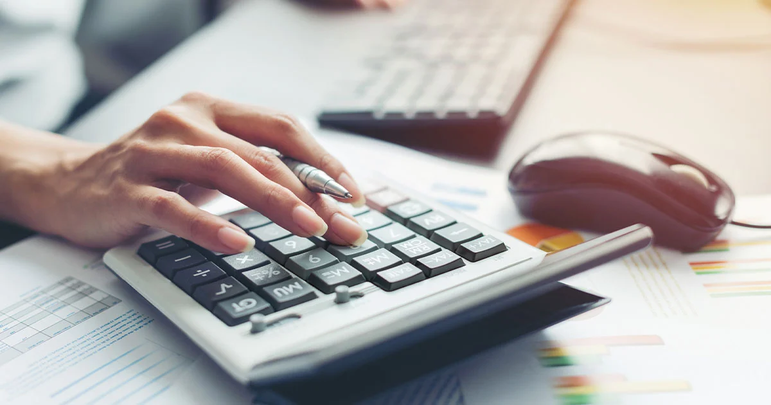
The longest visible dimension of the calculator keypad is 5.0 inches.
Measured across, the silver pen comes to 0.4 inches.
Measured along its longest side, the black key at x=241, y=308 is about 0.7 inches.
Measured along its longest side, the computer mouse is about 3.9 inches.
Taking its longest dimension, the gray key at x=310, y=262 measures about 0.7 inches.
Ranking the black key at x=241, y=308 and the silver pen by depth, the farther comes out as the silver pen.
